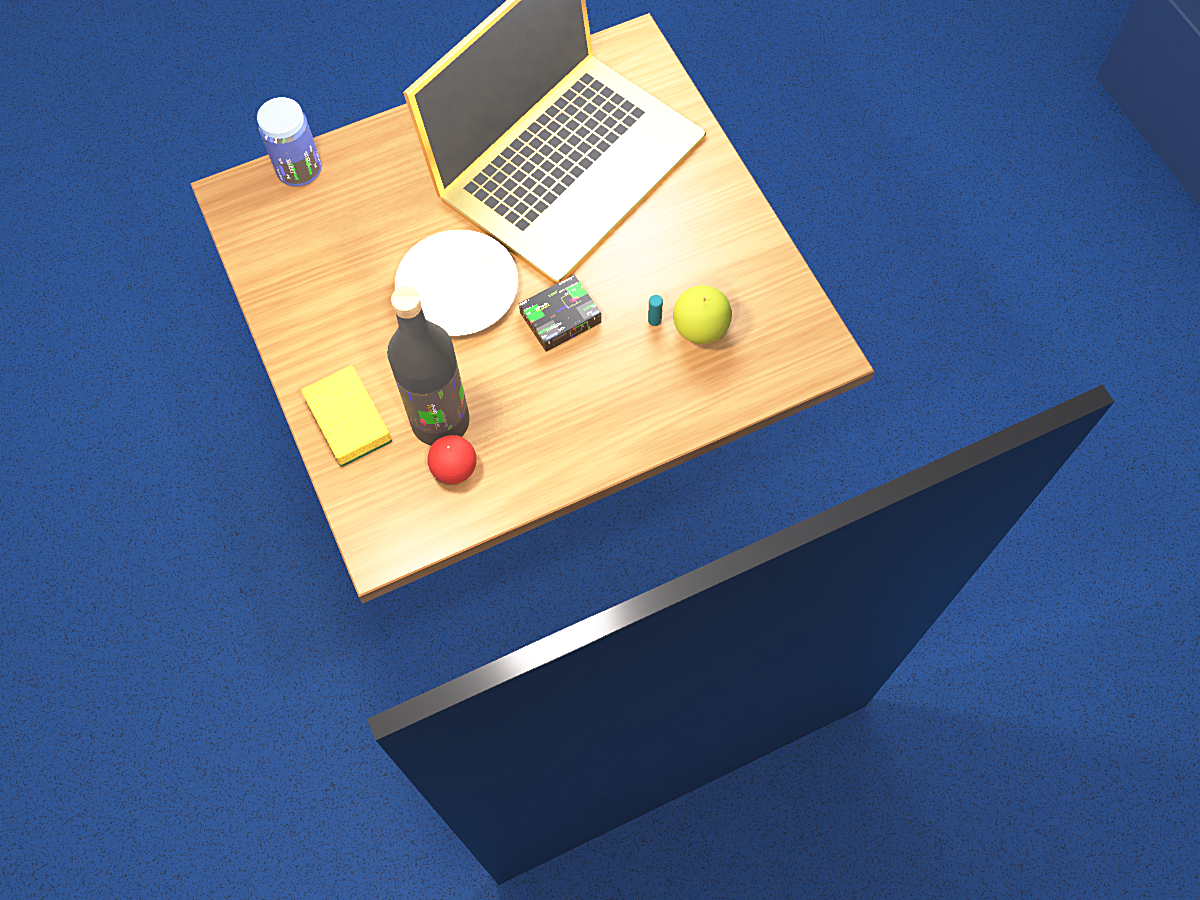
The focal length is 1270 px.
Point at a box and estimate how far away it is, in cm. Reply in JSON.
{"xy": [560, 313], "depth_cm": 166.4}
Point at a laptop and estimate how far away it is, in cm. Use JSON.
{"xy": [543, 135], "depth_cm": 179.7}
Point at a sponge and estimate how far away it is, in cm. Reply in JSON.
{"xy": [346, 415], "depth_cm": 160.2}
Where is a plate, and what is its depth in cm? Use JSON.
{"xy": [460, 279], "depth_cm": 171.2}
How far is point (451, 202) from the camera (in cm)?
175.3
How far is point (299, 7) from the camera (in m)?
3.042
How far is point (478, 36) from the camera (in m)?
1.630
